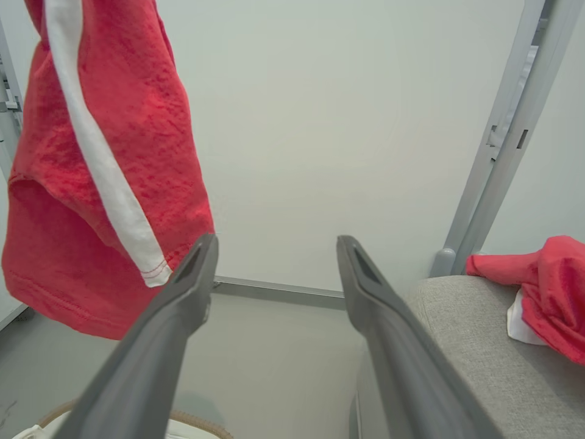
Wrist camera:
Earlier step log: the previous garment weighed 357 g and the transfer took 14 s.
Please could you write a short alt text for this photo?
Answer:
A gripper's view of red and white fabric items, one hanging and one lying on a grey upholstered surface, in front of pale panels.
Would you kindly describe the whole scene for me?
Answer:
Two grey gripper fingers reach into a space with pale wall panels and a grey floor. A red cloth item with a white stripe hangs on the left, and another red and white cloth lies on a grey fabric-covered surface on the right. Part of a round-rimmed container holding something whitish shows at the bottom left.
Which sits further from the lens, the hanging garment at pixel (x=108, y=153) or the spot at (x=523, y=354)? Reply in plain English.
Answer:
Looking at the spot at (x=523, y=354) and the hanging garment at pixel (x=108, y=153), the one further back is the spot at (x=523, y=354).
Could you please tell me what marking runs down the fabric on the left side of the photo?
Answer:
A white stripe
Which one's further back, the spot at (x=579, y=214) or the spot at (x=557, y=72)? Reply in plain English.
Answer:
Of the spot at (x=579, y=214) and the spot at (x=557, y=72), the one farther from the camera is the spot at (x=579, y=214).
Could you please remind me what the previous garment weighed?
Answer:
357 g
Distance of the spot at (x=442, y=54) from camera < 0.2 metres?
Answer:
no
